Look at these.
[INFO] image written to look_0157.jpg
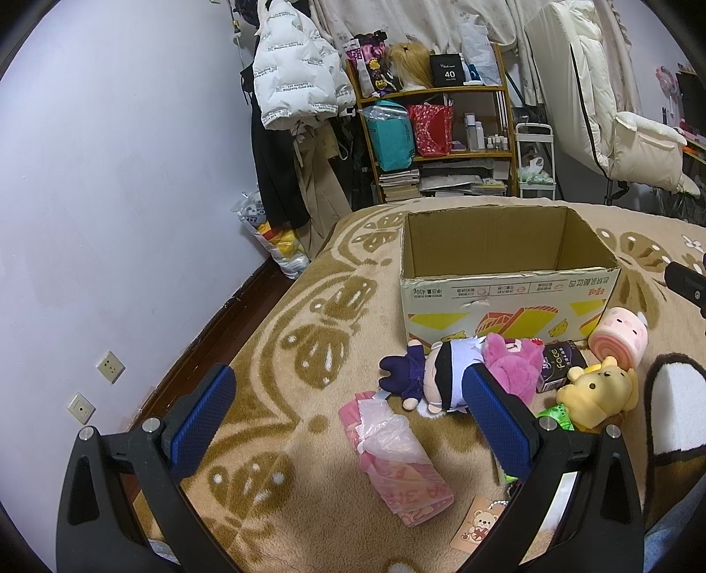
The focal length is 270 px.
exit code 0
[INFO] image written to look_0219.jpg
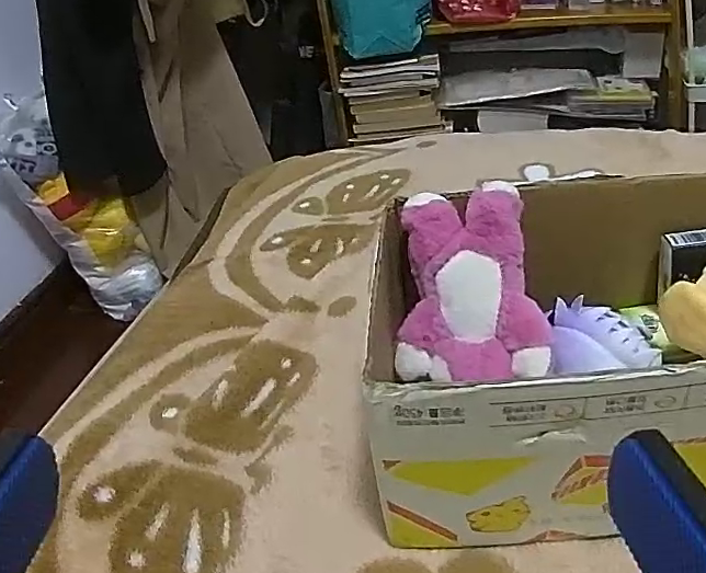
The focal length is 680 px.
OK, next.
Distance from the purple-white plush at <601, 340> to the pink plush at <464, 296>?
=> 6.8 centimeters
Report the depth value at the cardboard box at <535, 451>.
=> 25.0 centimeters
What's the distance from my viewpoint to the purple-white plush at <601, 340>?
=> 29.5 centimeters
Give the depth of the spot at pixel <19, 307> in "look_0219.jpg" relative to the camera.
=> 123.9 centimeters
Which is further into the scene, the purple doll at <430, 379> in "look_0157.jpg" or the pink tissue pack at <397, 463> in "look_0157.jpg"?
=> the purple doll
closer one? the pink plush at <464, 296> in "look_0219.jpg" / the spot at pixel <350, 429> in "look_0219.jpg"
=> the pink plush at <464, 296> in "look_0219.jpg"
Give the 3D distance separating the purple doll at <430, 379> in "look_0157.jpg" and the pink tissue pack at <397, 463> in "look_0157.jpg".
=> 8.4 centimeters
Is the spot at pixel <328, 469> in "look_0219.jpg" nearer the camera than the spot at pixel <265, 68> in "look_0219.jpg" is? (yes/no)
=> yes
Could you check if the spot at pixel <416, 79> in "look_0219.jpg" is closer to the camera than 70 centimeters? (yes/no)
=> no
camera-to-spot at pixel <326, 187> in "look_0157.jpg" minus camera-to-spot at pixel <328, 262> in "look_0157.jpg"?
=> 65.1 centimeters
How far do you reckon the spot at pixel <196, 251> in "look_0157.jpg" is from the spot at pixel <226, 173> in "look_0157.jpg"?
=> 38.5 centimeters
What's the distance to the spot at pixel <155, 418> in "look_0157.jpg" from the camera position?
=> 6.1 centimeters
